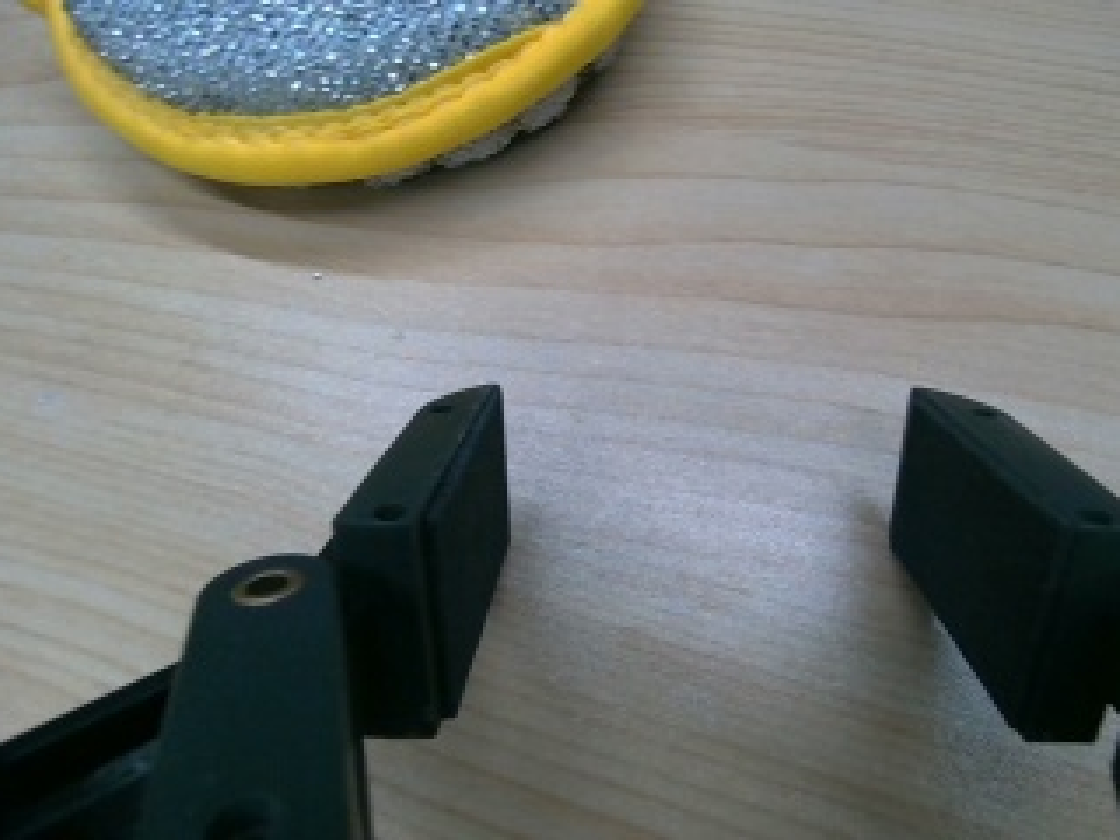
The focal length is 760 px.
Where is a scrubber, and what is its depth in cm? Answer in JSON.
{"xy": [267, 92], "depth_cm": 12.0}
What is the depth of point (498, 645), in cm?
10.3
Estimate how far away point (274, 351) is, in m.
0.124
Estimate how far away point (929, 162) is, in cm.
14.5
